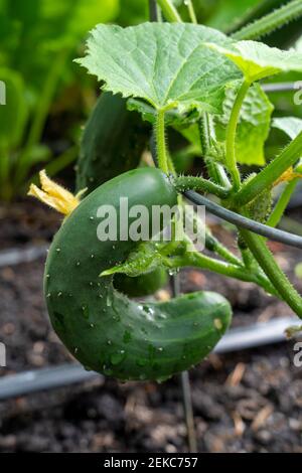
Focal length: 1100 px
1. how far the spot at pixel [256, 190] from the curved cucumber at [111, 311]
Measure in m.
0.124
2. Checking: how far is the curved cucumber at [111, 311] from my camera right now? Measure in m.
0.692
3. Say the depth of the large green leaf at [160, 63]. Measure in m.
0.675
4. How far is the spot at pixel [256, 190] from me, looking through this camera? Measure in m.
0.644
5. Estimate depth: the spot at pixel [138, 222]. Measure in m.
0.642
6. For this image, determine the depth of the spot at pixel [155, 363]. Measure in m.
0.719
